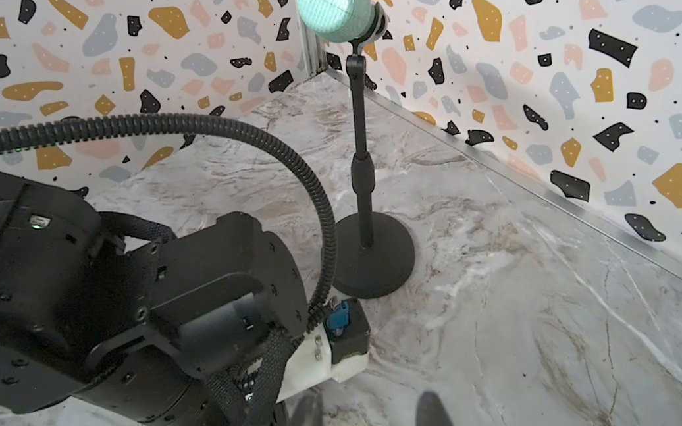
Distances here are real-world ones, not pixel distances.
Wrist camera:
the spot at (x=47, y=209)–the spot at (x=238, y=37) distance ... 629 millimeters.
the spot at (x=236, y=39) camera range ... 770 millimeters.
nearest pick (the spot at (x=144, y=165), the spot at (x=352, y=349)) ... The spot at (x=352, y=349).
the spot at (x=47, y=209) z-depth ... 211 millimeters.
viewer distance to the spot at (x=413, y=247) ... 551 millimeters.
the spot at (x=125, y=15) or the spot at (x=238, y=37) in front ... The spot at (x=125, y=15).
